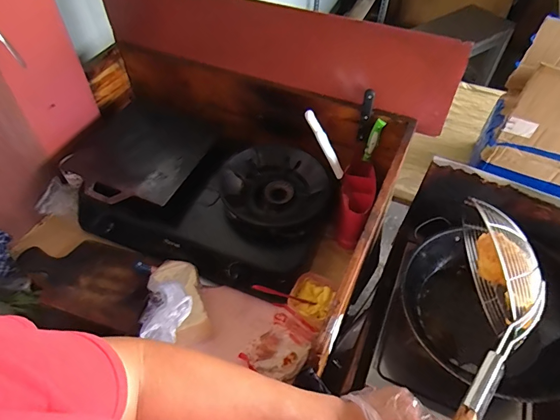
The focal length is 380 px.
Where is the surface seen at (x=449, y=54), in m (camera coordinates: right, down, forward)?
(0.323, -0.298, 0.735)

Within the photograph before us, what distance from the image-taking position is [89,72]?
103.1 centimetres

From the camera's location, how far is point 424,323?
72.1 centimetres

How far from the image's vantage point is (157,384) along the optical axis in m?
0.378

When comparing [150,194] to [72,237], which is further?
[72,237]

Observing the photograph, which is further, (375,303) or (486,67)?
(486,67)

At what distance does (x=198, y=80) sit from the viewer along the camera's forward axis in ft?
3.358

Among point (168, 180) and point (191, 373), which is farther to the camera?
point (168, 180)

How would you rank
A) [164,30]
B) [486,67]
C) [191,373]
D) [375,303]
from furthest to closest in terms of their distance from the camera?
1. [486,67]
2. [164,30]
3. [375,303]
4. [191,373]

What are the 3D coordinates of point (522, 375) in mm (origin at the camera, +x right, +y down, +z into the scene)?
(408, 279, 647)

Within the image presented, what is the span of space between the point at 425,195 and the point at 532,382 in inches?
14.52

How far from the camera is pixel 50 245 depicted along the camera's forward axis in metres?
0.990

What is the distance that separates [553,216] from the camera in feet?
2.255

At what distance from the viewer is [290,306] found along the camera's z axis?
0.820 metres

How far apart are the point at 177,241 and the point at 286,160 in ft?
1.074

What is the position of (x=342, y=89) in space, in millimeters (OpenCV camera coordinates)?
(158, -304, 970)

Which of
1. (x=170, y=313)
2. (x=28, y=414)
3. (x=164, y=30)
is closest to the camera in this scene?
(x=28, y=414)

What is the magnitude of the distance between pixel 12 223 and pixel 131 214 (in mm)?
389

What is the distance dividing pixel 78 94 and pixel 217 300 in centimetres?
63.1

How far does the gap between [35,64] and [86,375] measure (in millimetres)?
825

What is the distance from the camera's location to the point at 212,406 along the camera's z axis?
39.0 cm

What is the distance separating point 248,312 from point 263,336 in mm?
62

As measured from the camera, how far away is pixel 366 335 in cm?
75.6
